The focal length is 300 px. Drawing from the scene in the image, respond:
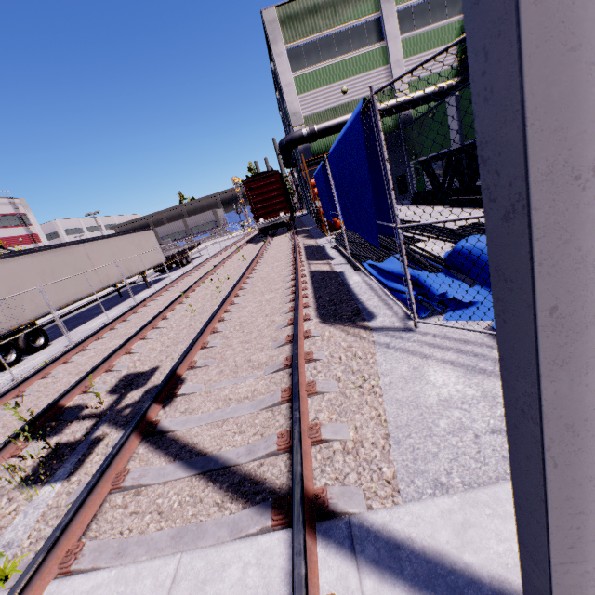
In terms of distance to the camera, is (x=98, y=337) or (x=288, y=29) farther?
(x=288, y=29)

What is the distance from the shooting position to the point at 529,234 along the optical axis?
694mm

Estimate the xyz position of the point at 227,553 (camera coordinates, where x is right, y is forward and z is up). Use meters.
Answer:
(-0.49, 2.07, -1.78)

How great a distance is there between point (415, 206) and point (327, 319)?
1519 cm

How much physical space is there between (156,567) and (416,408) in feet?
8.24

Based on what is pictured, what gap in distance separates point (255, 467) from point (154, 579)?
1.03m

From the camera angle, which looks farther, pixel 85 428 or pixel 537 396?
pixel 85 428

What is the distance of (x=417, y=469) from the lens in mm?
2395

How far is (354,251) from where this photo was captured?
389 inches

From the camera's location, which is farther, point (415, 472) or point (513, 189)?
point (415, 472)

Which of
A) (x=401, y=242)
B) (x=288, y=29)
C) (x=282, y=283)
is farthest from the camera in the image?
(x=288, y=29)

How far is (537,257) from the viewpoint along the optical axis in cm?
70

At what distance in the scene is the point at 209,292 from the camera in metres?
11.3

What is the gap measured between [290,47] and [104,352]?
2425 centimetres

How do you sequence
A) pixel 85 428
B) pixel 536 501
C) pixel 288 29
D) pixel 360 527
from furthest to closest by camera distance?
1. pixel 288 29
2. pixel 85 428
3. pixel 360 527
4. pixel 536 501

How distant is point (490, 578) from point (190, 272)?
1803cm

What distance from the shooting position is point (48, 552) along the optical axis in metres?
2.35

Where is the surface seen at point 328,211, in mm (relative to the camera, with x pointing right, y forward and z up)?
(1105, 10555, 3051)

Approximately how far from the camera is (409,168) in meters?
23.7

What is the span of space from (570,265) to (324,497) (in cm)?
224

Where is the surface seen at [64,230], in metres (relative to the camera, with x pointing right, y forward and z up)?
(-58.07, 74.19, 16.81)

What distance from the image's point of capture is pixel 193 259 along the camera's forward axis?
33.3 meters

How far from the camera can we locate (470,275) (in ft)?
17.5
